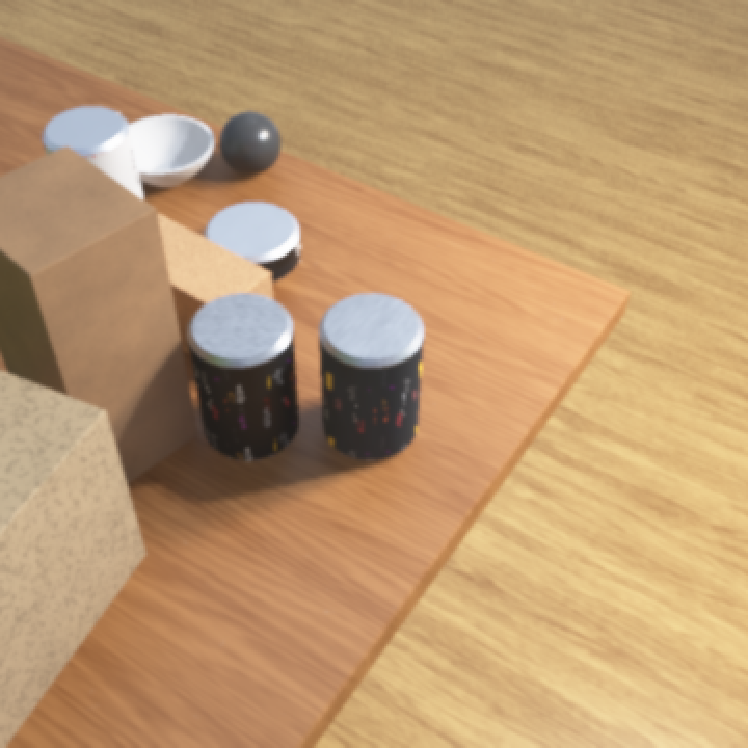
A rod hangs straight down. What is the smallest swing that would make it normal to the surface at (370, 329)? Roughly 0 deg.
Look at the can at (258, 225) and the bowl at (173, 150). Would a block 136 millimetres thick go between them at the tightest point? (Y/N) N.
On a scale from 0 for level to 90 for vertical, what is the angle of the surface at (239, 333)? Roughly 0 deg.
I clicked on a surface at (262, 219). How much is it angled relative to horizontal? Roughly 0 deg.
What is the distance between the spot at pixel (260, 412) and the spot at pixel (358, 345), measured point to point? Roughly 89 millimetres.
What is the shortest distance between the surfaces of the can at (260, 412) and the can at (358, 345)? Roughly 18 millimetres.
